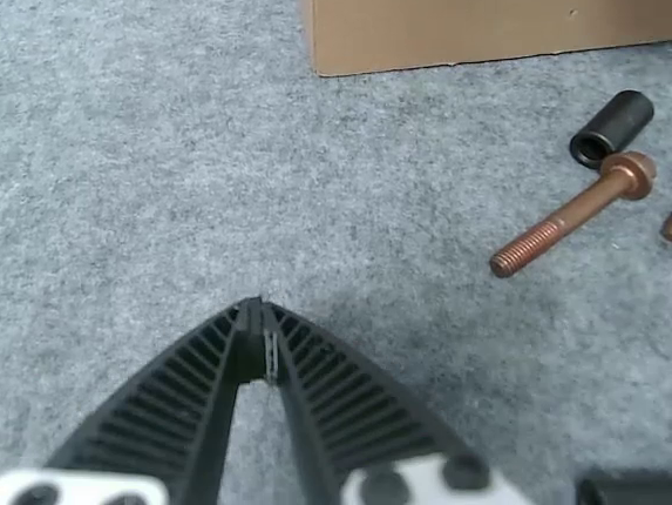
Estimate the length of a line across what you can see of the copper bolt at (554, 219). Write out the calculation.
Physical span ≈ 7.1 cm
Edges: (494, 255), (652, 161)
Apparent span = √((652 − 494)² + (255 − 161)²) = 184 px
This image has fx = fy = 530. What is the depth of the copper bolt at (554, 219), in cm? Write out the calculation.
Distance from the camera = focal length × physical span ÷ apparent span = 530 × 7.1 ÷ 184 = 20.5 cm
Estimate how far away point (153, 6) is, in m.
0.30
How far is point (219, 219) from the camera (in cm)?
21.6
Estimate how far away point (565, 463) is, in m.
0.16
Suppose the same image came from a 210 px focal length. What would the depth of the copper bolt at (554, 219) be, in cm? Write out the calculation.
Distance from the camera = focal length × physical span ÷ apparent span = 210 × 7.1 ÷ 184 = 8.1 cm
